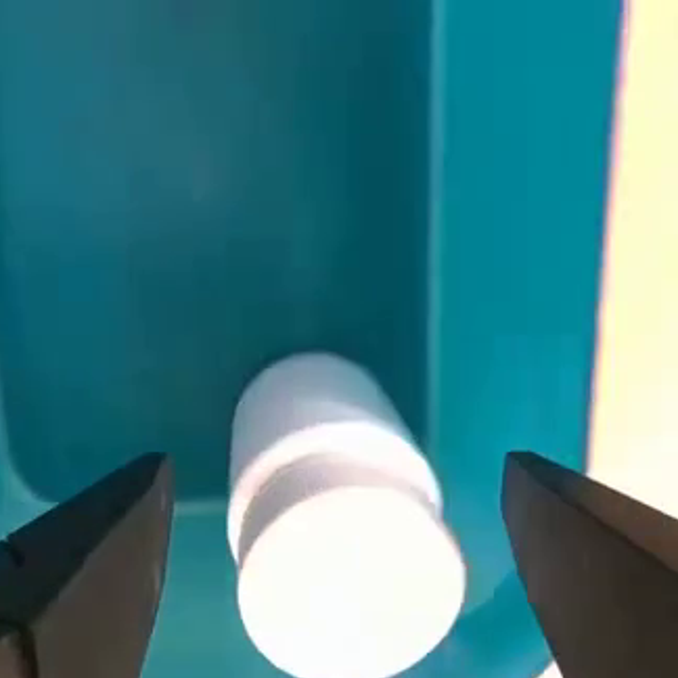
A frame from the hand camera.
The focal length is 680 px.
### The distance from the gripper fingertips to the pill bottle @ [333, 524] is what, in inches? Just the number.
0.3

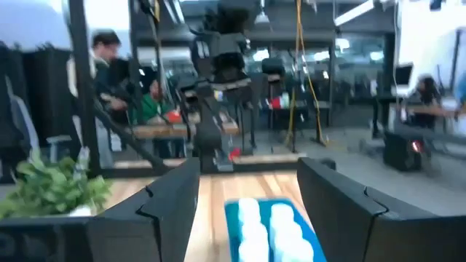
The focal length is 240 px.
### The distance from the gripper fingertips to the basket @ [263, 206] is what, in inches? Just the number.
14.3

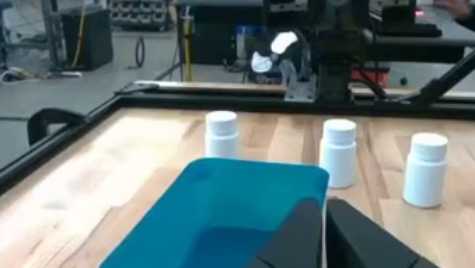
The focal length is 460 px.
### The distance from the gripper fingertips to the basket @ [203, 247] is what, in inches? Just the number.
11.9

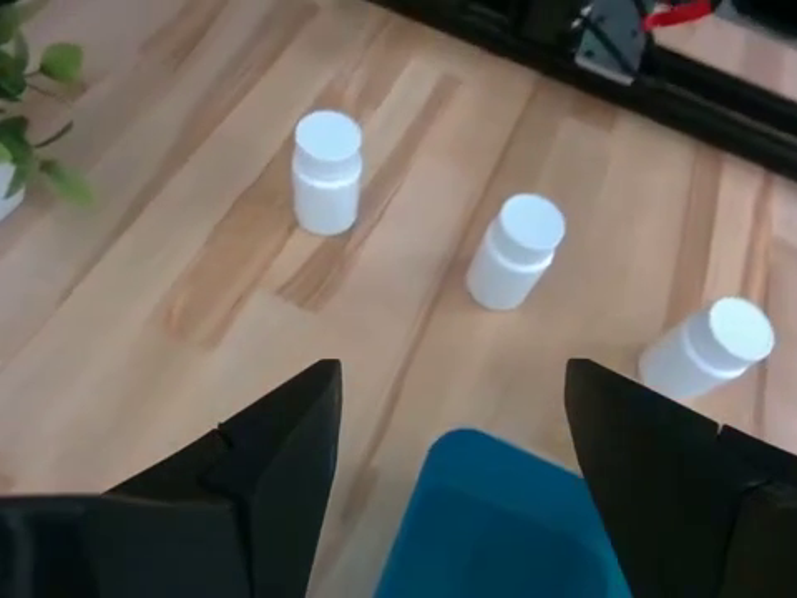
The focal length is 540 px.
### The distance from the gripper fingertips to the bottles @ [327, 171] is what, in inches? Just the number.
8.3

